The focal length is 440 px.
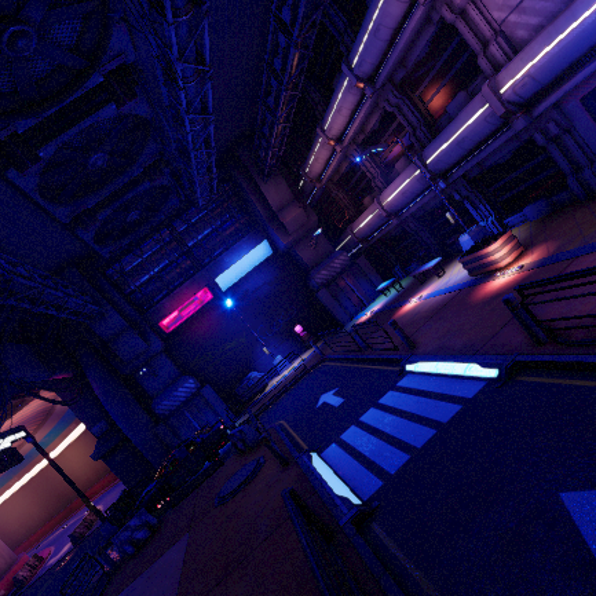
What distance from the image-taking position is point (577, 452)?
513cm

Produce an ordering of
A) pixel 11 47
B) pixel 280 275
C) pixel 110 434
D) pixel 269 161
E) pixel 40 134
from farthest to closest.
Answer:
pixel 280 275
pixel 110 434
pixel 269 161
pixel 40 134
pixel 11 47

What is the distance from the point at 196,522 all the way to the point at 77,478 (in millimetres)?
56619

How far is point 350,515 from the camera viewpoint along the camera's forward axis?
7124 millimetres

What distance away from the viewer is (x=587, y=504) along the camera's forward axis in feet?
14.4

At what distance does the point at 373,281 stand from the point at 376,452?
20479 millimetres

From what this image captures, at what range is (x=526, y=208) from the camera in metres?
16.3

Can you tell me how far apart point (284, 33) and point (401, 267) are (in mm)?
15228

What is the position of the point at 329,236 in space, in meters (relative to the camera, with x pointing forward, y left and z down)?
(32.84, -2.39, -4.44)

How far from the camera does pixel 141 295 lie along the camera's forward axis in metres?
29.2

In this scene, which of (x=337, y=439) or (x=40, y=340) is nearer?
(x=337, y=439)

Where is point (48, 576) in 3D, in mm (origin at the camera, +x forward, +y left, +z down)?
(26872, 15576, 17492)

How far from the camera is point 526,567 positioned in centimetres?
424

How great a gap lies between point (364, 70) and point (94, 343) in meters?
20.2

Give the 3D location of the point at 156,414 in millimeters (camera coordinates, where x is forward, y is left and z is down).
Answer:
(27877, 8998, 7552)

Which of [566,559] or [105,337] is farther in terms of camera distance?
[105,337]

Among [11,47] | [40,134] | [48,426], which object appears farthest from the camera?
[48,426]

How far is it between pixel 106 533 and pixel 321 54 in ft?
83.7

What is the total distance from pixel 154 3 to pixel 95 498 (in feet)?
196

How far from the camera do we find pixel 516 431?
20.7 feet

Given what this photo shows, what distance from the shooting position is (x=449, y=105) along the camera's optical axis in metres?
16.2

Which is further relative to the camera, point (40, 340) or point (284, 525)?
point (40, 340)

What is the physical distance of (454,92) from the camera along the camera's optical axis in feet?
53.1
